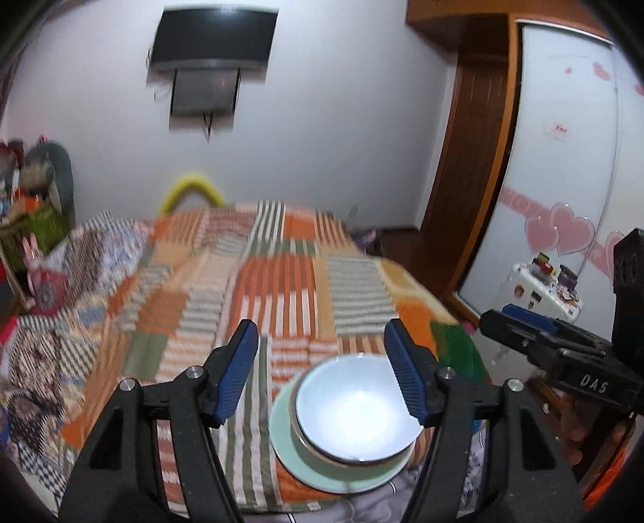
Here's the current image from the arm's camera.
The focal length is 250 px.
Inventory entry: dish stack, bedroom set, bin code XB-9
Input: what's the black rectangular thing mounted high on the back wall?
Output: It looks like a flat-screen TV.
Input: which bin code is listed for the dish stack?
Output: The bin code is XB-9.
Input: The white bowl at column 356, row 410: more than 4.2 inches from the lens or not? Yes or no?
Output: yes
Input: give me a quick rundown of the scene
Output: It's a bedroom with a patchwork-covered bed, a wall-mounted screen and a wardrobe with sliding doors. A gripper is reaching toward some stacked dishes in the foreground.
